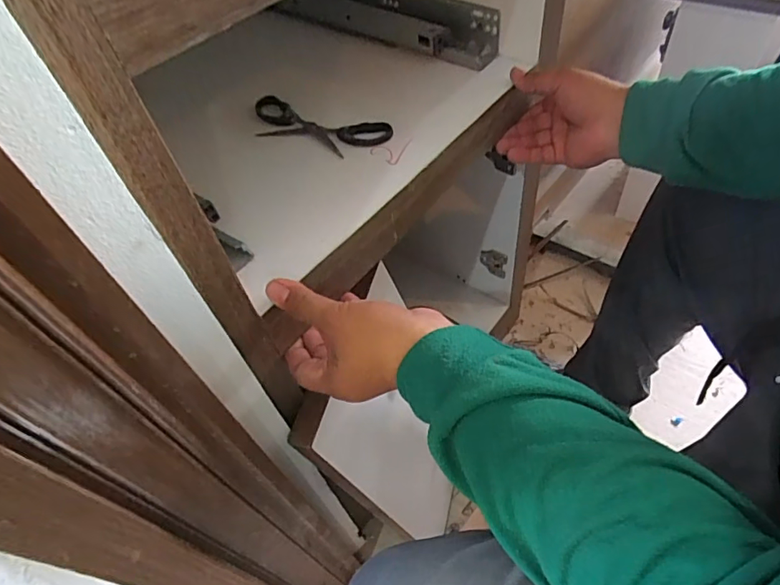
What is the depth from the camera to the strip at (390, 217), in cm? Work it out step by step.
Edge pixels: (270, 337), (525, 101)
True span across the view ≈ 32.8 cm
Span in pixels = sqrt((525 - 270)^2 + (337 - 101)^2) = 347 px
Focal length ≈ 500 px
Distance = focal length * true span / span in pixels = 500 * 32.8 / 347 = 47.3 cm
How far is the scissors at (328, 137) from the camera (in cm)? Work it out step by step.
Edge pixels: (254, 106), (391, 139)
True span across the view ≈ 14.0 cm
Span in pixels = sqrt((391 - 254)^2 + (139 - 106)^2) = 141 px
Distance = focal length * true span / span in pixels = 500 * 14.0 / 141 = 49.6 cm
